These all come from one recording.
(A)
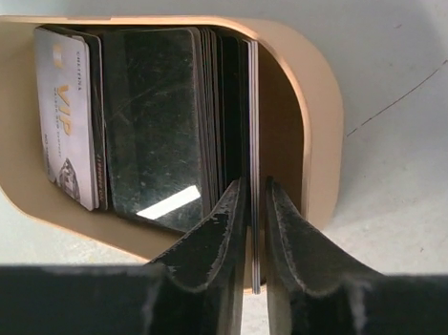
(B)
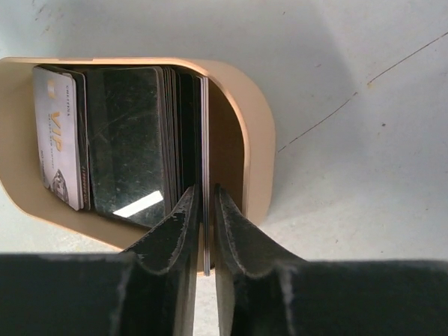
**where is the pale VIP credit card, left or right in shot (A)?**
Left.

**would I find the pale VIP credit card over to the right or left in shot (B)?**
Left.

